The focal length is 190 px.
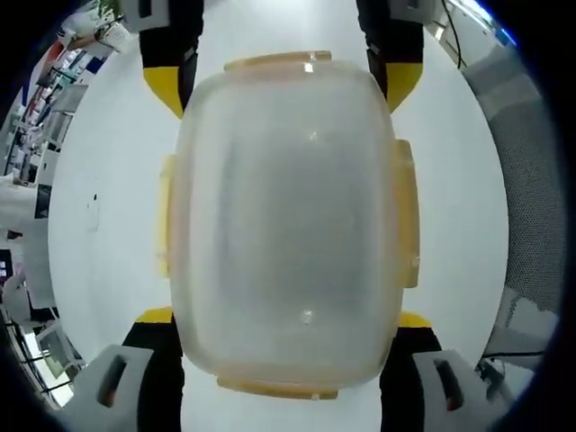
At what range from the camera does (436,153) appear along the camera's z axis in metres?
0.128

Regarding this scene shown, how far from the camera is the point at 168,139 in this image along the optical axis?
0.552 feet

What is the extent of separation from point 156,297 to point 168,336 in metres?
0.136

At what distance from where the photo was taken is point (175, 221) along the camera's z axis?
7.7 centimetres

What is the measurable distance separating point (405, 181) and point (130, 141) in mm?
304

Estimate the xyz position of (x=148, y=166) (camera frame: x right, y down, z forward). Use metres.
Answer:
(-0.156, -0.065, 0.171)

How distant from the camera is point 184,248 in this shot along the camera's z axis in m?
0.076

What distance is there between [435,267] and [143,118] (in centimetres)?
38.1

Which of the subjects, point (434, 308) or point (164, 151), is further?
point (164, 151)

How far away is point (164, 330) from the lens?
6.3 cm

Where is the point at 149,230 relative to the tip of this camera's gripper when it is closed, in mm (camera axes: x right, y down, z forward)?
(-140, -42, 40)

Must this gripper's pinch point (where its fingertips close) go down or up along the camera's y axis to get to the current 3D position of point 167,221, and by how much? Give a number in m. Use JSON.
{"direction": "up", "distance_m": 0.051}

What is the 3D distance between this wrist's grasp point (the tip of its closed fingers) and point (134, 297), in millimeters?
191

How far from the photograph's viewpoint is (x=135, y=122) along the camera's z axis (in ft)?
0.605

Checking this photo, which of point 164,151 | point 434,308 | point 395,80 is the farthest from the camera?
point 164,151

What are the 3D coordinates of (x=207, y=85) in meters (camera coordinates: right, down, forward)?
(-0.046, -0.081, 0.083)

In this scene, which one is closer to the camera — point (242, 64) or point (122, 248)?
point (242, 64)

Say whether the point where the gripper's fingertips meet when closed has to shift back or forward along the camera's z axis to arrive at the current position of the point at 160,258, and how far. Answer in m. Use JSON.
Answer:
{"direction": "back", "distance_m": 0.050}

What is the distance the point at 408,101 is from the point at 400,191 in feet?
0.500

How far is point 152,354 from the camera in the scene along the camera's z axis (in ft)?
0.155

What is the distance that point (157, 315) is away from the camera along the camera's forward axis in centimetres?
7.1

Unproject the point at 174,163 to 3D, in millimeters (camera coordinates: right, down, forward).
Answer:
(-55, -29, 79)

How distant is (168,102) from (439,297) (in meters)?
0.245

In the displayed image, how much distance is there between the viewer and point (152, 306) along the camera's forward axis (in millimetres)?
161

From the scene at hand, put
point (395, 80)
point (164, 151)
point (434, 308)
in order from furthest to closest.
point (164, 151) → point (434, 308) → point (395, 80)

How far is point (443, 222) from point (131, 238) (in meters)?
0.321
